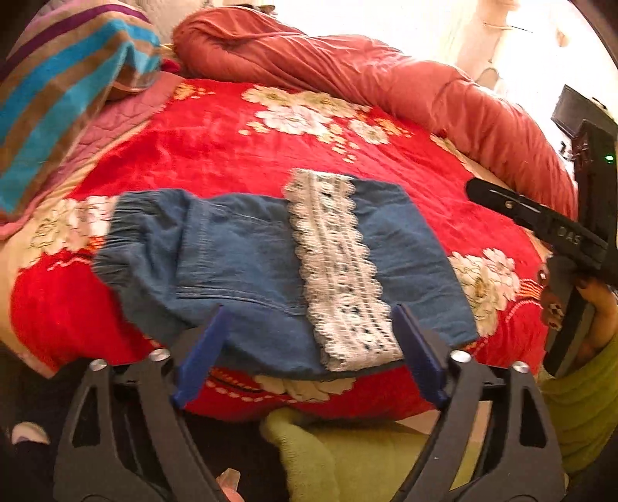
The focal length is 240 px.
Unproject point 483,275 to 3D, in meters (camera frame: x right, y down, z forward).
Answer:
(0.238, 0.040, 0.258)

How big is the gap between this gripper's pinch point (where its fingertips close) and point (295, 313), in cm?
4.6

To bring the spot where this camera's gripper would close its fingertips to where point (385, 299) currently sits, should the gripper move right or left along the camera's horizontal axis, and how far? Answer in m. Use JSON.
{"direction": "right", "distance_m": 0.068}

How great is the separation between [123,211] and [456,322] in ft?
1.01

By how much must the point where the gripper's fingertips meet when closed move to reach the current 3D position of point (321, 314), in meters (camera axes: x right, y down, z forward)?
(0.010, 0.016, 0.043)

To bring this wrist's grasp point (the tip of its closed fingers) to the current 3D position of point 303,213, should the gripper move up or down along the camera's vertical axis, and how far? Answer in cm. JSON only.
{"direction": "up", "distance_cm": 6.6}

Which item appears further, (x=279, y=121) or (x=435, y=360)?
(x=279, y=121)

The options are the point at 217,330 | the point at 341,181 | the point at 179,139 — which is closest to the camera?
the point at 217,330

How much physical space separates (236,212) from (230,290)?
9.6 centimetres

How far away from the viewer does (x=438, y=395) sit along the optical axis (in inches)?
2.37

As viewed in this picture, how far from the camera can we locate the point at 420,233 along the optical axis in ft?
0.84

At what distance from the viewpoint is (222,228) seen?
0.628 feet

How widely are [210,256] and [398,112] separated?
73.2 centimetres

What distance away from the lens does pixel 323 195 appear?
235mm

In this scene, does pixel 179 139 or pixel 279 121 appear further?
pixel 279 121

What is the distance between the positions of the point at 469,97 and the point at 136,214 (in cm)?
95.4

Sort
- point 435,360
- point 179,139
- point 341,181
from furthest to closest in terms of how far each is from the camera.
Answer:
point 179,139 > point 341,181 > point 435,360

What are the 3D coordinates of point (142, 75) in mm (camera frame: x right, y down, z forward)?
(-382, -393, 336)

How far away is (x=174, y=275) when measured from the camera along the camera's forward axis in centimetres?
13.7

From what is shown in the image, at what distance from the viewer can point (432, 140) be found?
60.7cm

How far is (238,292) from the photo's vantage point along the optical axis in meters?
0.15

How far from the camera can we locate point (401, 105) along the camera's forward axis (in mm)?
611

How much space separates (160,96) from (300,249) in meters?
0.56

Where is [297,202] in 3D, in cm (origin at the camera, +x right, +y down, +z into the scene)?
(-1.0, -4.4, 23.1)

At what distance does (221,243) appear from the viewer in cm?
17.2

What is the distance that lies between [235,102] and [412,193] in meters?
0.43

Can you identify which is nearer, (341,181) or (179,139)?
(341,181)
